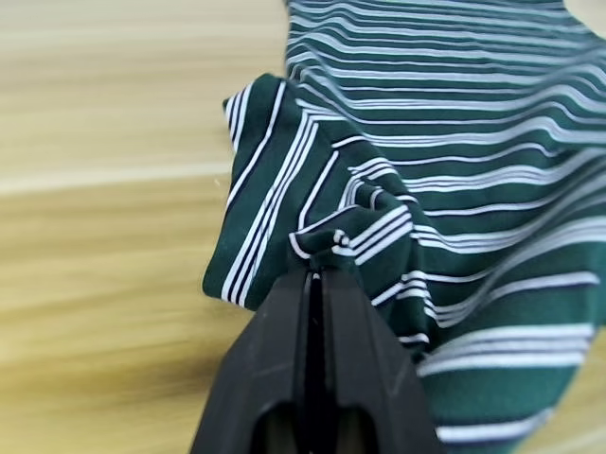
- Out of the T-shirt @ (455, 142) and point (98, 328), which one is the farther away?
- the T-shirt @ (455, 142)
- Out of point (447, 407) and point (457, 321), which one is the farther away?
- point (457, 321)
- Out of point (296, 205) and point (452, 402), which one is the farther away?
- point (296, 205)
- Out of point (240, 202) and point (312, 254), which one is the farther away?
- point (240, 202)
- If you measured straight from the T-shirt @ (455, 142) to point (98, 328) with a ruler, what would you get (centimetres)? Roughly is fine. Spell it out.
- nineteen centimetres
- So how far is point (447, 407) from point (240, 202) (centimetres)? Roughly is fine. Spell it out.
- eleven centimetres
